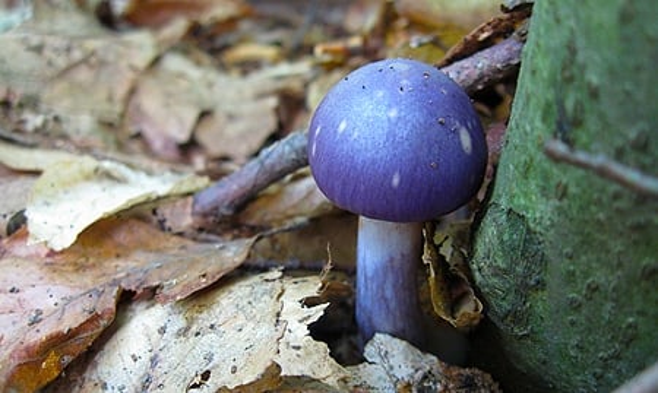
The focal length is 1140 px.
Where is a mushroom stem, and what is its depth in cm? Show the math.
Location: (389, 279)
Edge pixels: (385, 221), (392, 335)
Size in pixels = √((392 − 385)² + (335 − 221)²) = 114 px
Physical size ≈ 2.8 cm
Distance from the camera = focal length × physical size ÷ size in pixels = 1140 × 2.8 ÷ 114 = 28.0 cm
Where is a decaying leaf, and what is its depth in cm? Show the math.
Location: (212, 342)
Edge pixels: (51, 386), (320, 313)
Size in pixels = √((320 − 51)² + (386 − 313)²) = 279 px
Physical size ≈ 6.3 cm
Distance from the camera = focal length × physical size ÷ size in pixels = 1140 × 6.3 ÷ 279 = 25.7 cm
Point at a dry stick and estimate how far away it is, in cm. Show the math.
Location: (296, 142)
Edge pixels: (193, 206), (521, 48)
Size in pixels = √((521 − 193)² + (206 − 48)²) = 364 px
Physical size ≈ 9.3 cm
Distance from the camera = focal length × physical size ÷ size in pixels = 1140 × 9.3 ÷ 364 = 29.1 cm
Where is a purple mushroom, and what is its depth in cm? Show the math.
Location: (394, 176)
Edge pixels: (388, 330), (399, 59)
Size in pixels = √((399 − 388)² + (330 − 59)²) = 271 px
Physical size ≈ 5.8 cm
Distance from the camera = focal length × physical size ÷ size in pixels = 1140 × 5.8 ÷ 271 = 24.4 cm
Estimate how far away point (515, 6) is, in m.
0.26
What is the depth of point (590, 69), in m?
0.20
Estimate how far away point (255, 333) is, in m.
0.25
